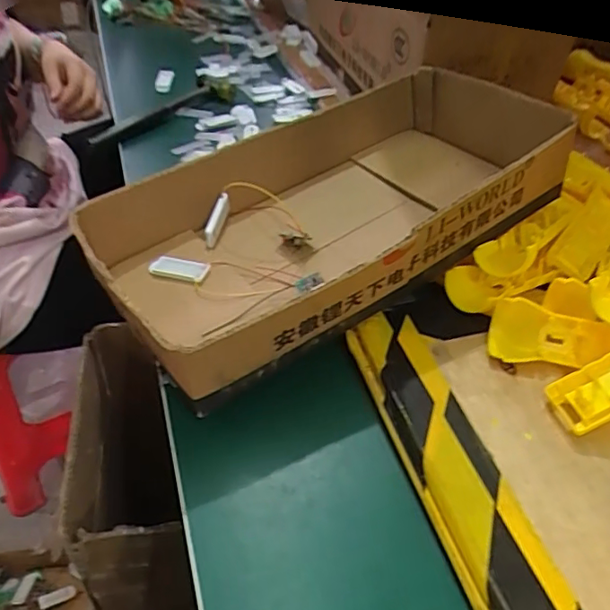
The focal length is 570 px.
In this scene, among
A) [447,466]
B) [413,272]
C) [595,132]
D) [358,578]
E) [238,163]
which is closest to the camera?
[358,578]

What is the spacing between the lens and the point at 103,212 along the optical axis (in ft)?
1.69

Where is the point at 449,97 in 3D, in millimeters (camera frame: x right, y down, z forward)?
(162, -232, 632)

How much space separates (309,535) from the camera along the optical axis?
0.37 meters

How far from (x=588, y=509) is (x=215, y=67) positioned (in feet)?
2.58

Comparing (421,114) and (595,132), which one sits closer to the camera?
(421,114)

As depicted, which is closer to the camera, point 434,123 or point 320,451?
point 320,451

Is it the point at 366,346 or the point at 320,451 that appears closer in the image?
the point at 320,451

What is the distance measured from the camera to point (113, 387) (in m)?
0.79

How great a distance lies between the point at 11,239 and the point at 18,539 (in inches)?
24.24

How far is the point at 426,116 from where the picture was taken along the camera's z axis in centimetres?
68.3

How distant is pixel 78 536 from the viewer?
1.765 feet

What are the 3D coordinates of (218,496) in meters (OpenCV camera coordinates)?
(-0.059, 0.130, 0.385)

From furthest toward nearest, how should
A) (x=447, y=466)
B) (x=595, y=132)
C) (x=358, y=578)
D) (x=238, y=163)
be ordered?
(x=595, y=132) > (x=238, y=163) > (x=447, y=466) > (x=358, y=578)

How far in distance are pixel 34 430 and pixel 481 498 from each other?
875 millimetres

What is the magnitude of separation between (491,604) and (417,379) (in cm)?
16.5

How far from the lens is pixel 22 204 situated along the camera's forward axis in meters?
0.77

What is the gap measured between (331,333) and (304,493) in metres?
0.12

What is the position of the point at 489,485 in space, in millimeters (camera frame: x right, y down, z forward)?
(125, 123, 385)

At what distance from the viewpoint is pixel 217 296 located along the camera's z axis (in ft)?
1.63

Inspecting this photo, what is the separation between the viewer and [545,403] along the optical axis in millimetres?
441

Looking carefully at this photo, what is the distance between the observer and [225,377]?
0.40 metres

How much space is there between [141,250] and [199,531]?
0.30m
